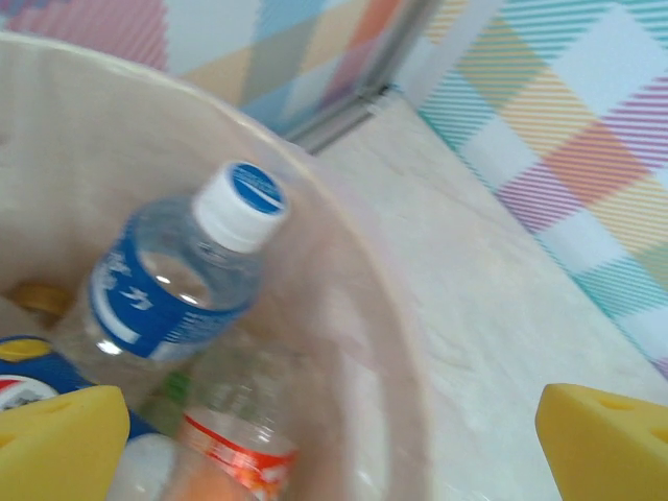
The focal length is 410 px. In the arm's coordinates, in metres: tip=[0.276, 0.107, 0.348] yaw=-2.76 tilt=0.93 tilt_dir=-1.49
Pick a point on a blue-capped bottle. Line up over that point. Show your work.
Blue-capped bottle: at (180, 276)
Going straight down, the gripper lands at: (247, 419)
Offset right in the image: about -0.037 m
Offset up in the image: about 0.050 m
Image right, in the arm's axes = (cos(yaw), sin(yaw)) = (cos(-2.76), sin(-2.76)) = (-0.928, -0.372)
Image up, in the arm's axes = (-sin(yaw), cos(yaw)) = (0.372, -0.928)
Move = offset right * image right + offset up * image up = -0.037 * (-0.928, -0.372) + 0.050 * (0.372, -0.928) = (0.053, -0.033) m
New position = tip + move = (0.276, 0.107) + (0.053, -0.033) = (0.329, 0.074) m
Length of the move = sqrt(0.053^2 + (-0.033)^2) = 0.062 m
Lined up to begin with (within 0.02 m)? 0.062 >= 0.02, so no
